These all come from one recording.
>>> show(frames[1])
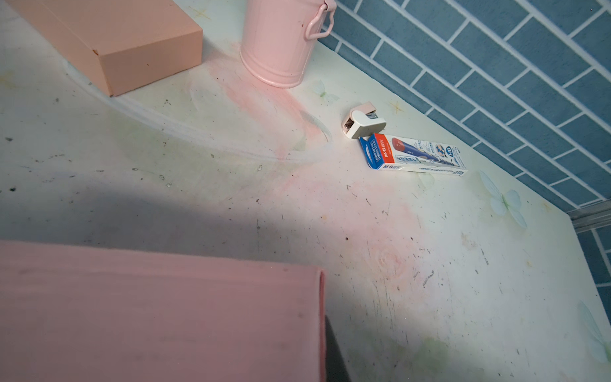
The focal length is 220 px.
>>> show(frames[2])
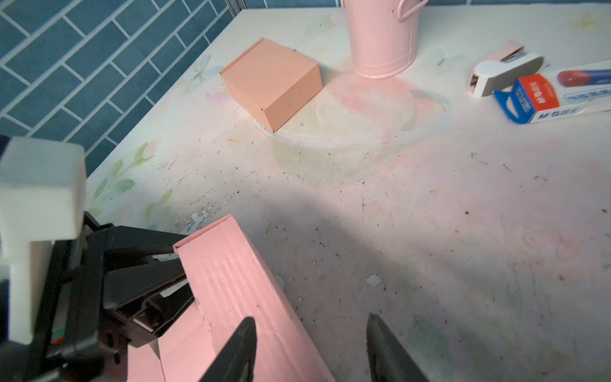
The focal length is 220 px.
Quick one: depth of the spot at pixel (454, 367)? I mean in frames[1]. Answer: 225 millimetres
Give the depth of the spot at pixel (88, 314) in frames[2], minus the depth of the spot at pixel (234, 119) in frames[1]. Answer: -146 millimetres
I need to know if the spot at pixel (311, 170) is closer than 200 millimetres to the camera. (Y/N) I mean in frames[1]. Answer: N
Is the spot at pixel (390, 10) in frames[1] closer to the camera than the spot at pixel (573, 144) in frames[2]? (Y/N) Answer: N
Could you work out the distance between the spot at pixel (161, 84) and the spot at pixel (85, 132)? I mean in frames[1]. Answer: 84 millimetres
